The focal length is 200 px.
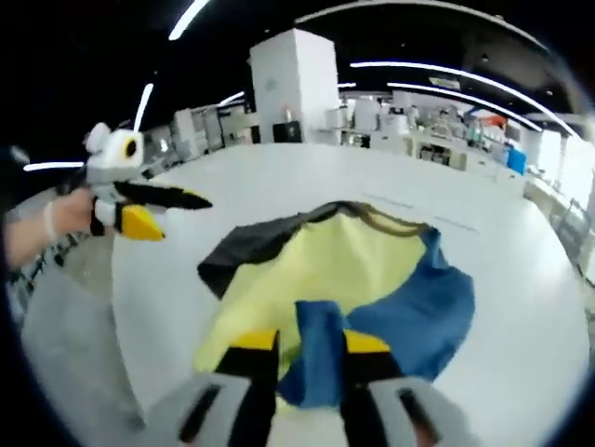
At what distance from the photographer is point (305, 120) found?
2.443 metres

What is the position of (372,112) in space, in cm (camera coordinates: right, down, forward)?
(80.5, -156.7, 193.1)

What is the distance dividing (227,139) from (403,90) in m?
6.083

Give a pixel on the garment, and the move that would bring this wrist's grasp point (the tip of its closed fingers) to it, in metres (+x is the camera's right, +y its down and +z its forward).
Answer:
(344, 279), offset (0.036, -0.005, 0.111)

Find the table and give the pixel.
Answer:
(521, 317)

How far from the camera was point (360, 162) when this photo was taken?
2.382ft

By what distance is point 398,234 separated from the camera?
1.022 ft

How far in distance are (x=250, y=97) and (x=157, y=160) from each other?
10.161ft

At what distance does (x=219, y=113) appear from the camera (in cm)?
479.6

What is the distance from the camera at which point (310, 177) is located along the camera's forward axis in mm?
587

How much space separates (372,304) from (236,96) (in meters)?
6.680

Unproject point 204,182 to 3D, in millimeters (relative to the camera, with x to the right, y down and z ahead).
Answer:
(-414, -230, 688)

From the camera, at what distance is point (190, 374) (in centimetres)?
14.2

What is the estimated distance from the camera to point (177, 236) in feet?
1.212

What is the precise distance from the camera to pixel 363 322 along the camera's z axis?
150 millimetres

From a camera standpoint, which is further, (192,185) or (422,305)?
(192,185)

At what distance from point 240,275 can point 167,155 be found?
6.221 m

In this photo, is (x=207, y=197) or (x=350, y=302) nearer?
(x=350, y=302)
